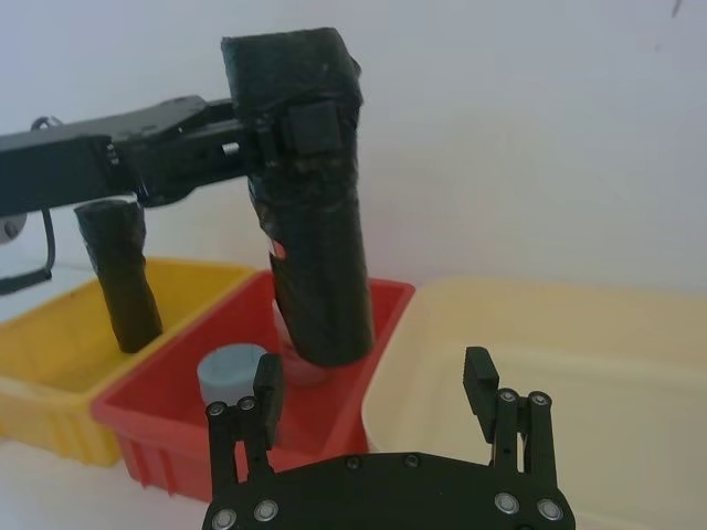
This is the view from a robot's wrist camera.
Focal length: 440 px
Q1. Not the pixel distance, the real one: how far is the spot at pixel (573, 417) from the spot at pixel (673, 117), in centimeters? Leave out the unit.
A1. 28.5

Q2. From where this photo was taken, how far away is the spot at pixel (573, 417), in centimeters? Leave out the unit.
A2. 35.7

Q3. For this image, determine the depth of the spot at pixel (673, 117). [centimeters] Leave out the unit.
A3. 39.3

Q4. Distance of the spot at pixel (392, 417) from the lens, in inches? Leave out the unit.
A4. 13.4

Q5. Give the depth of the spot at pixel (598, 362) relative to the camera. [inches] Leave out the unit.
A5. 16.4

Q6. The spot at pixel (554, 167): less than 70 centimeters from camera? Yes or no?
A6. Yes.

